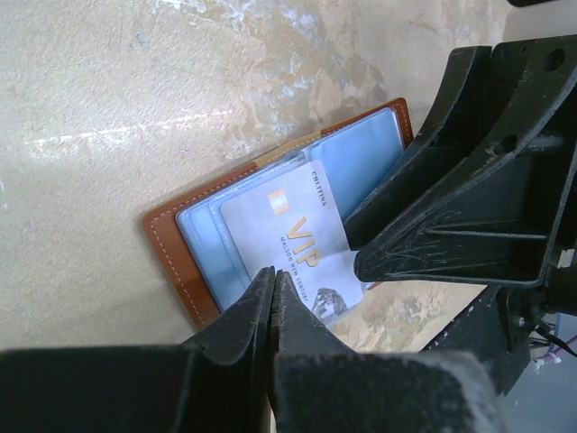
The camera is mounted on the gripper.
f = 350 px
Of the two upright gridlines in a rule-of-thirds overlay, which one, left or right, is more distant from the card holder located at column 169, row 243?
Right
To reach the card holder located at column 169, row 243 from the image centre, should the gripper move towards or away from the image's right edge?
Away from
